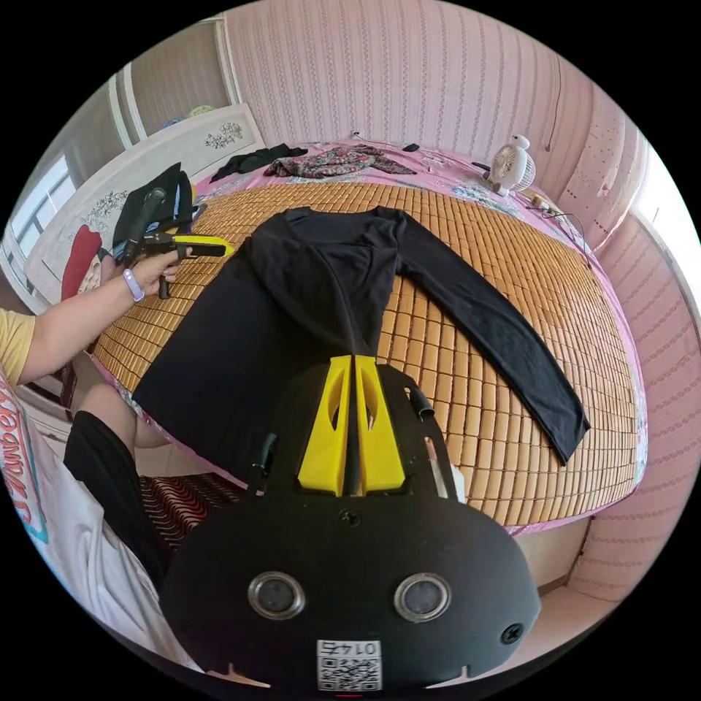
Depth check: which is nearer the camera, point <447, 410> or point <248, 290>?
=> Point <447, 410>
What distance separates point <447, 410> from point <464, 345> in inches?
=> 3.9 in
Seen from the camera, which is farther off, point <196, 296> or point <464, 345>?
=> Point <196, 296>
How much distance separates the camera from point <215, 206> in inches?
=> 22.5 in
